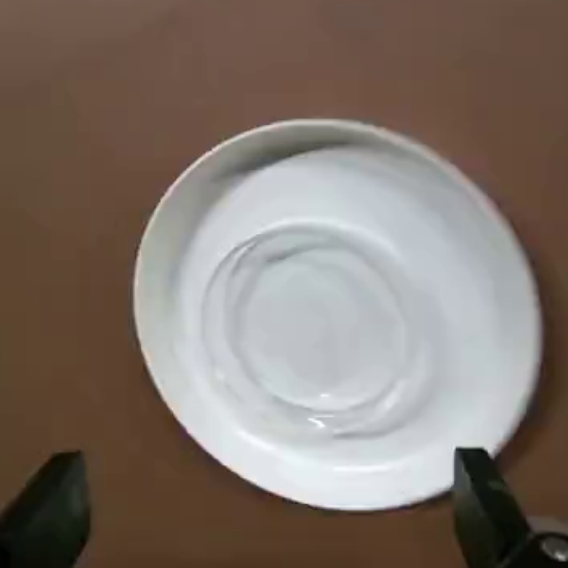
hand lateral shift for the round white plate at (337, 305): Right: 2 centimetres
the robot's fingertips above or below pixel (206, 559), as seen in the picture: Above
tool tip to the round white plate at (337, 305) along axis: 13 centimetres
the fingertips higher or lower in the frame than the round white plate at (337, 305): Lower
